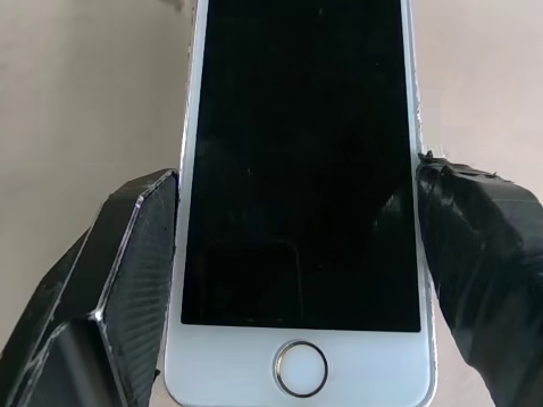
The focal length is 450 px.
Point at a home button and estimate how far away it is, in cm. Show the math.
Pixel: (300, 367)
Edge pixels: (274, 370), (327, 370)
Size in the image = 327 - 274 = 53 px
Real size ≈ 1.1 cm
Distance = focal length * real size / size in the image = 450 * 1.1 / 53 = 9.3 cm
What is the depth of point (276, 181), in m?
0.100
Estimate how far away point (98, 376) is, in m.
0.060
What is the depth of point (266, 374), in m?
0.088
